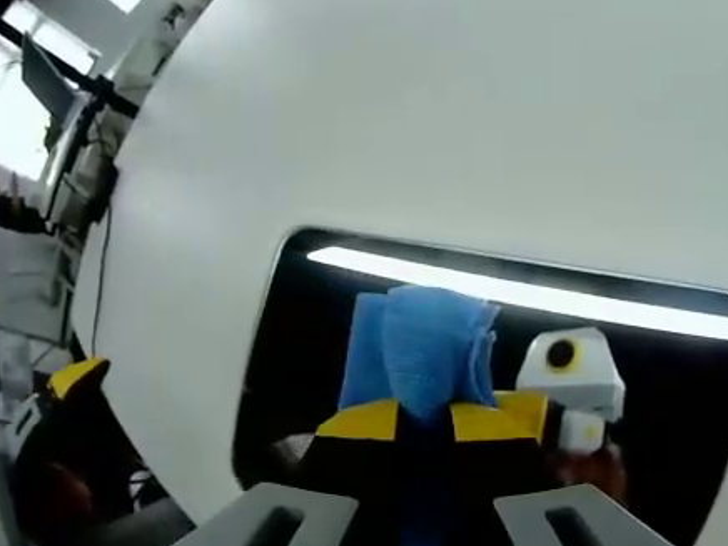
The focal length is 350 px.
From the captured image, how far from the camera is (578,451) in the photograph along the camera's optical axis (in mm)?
94

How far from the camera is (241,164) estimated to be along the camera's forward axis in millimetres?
250

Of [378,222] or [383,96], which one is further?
[383,96]

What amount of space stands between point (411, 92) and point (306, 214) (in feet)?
0.305

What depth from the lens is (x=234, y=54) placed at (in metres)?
0.337

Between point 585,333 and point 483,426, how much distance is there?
5.3cm

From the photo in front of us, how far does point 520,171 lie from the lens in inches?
5.47

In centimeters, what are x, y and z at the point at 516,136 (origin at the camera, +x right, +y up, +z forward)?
(7.0, 6.3, 14.3)

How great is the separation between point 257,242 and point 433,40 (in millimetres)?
170

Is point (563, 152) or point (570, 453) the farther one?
point (563, 152)

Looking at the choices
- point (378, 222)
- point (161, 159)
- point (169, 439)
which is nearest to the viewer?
point (378, 222)

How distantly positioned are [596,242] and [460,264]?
5.7 centimetres

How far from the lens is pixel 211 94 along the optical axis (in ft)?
1.084

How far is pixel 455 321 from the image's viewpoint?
0.356 ft

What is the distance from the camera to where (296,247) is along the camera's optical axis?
188 mm

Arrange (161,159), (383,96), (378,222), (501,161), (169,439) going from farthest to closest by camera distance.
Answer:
(161,159)
(169,439)
(383,96)
(378,222)
(501,161)

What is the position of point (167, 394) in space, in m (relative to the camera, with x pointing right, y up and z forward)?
(-0.159, -0.099, 0.239)

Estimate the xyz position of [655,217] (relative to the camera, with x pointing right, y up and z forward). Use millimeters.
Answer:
(115, 20, 103)

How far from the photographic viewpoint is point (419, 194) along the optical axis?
0.532 feet

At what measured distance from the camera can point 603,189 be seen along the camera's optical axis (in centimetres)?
11.7

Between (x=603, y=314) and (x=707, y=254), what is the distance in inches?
2.13

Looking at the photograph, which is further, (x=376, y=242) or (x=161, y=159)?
(x=161, y=159)

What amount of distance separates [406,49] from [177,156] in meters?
0.266
